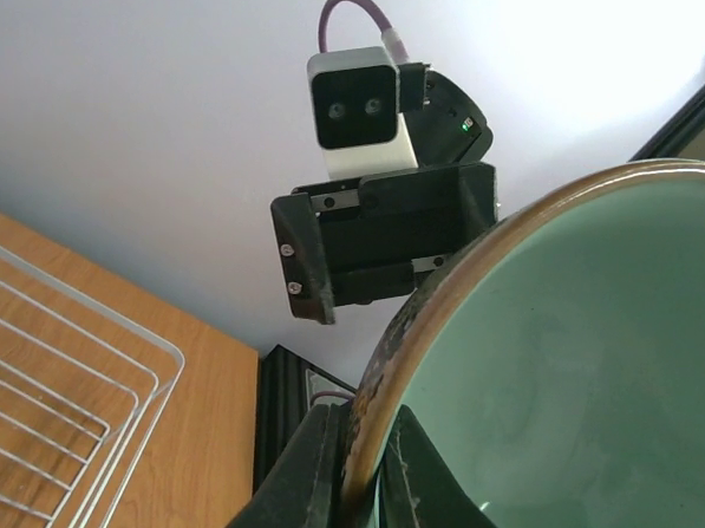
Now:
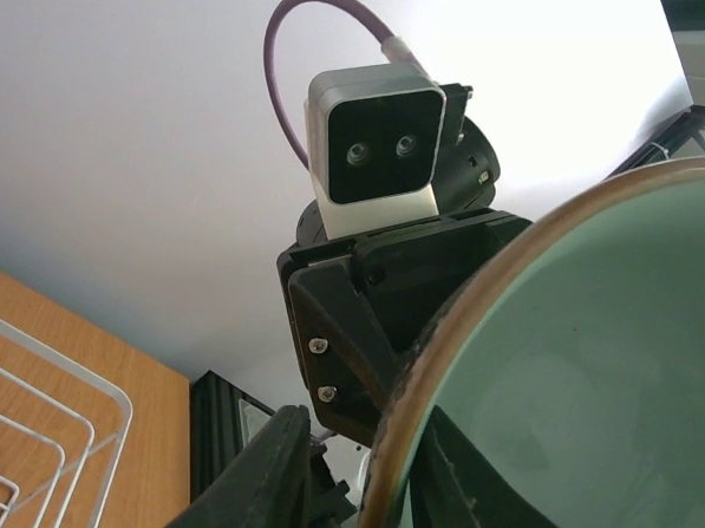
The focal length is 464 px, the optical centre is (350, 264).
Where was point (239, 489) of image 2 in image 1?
on the gripper
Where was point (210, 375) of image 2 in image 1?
[279, 348]
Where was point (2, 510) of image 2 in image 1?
[97, 441]
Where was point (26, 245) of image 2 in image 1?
[116, 243]
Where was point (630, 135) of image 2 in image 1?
[694, 69]
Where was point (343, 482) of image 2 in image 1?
hidden
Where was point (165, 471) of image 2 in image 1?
[232, 425]
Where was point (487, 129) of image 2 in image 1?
[520, 87]
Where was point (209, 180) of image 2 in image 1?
[256, 171]
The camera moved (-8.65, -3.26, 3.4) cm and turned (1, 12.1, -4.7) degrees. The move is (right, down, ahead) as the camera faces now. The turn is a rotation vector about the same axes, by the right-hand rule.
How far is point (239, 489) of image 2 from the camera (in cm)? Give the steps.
In image 1: it moves with the camera, so can't triangulate
Depth by eye ≈ 6.0 cm
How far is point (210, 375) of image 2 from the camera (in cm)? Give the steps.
In image 1: (279, 348)
Lens distortion: small
Without the rotation = (279, 348) rotated by (-1, -12.1, 4.7) degrees = (166, 351)
Disparity in x = 166 - 210 = -44 px
Pixels from centre = 166 - 350 = -184 px
Depth = (focal length · move right - pixels from centre · move ahead) / disparity = (464 · (-8.65) - (-184) · 3.4) / (-44) = (-4013.6 - (-625.6)) / (-44) = -3388 / (-44) = 77.0 cm
